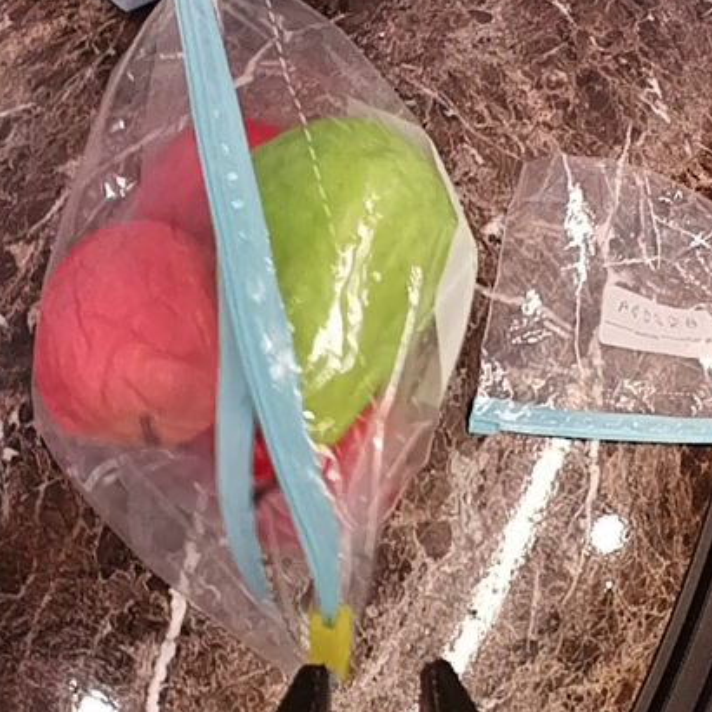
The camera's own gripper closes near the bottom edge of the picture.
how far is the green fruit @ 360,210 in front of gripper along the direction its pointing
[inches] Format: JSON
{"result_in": 3.1}
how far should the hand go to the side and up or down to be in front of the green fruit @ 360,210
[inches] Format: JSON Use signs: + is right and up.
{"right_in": -0.1, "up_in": 2.6}
